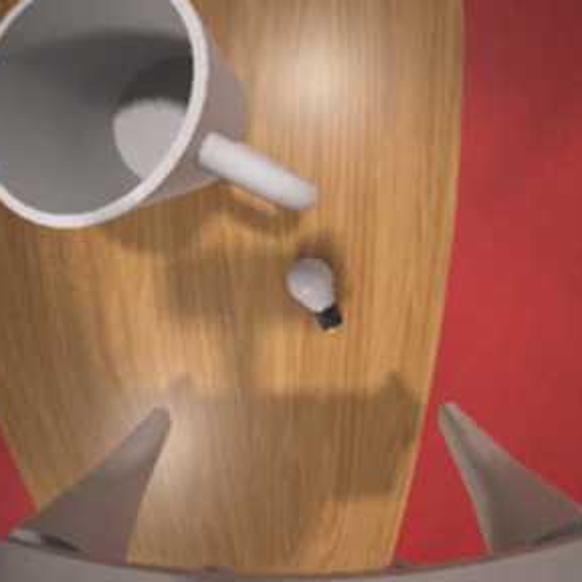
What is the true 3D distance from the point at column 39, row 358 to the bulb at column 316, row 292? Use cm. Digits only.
17.2

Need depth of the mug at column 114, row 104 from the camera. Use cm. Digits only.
16.7

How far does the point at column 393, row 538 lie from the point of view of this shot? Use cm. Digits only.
26.4

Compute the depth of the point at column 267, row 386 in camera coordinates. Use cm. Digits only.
22.1

